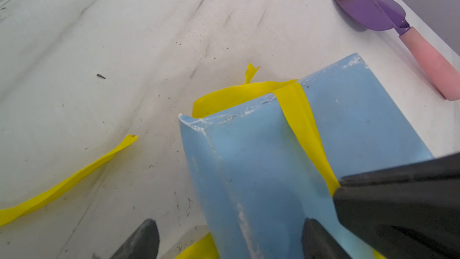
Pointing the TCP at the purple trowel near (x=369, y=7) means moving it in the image up.
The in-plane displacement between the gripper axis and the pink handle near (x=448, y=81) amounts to 10.5 in right and 0.1 in up.
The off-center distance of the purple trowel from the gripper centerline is 7.0 in right.
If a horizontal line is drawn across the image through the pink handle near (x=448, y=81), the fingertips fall below it.
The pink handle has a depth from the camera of 10.3 in.
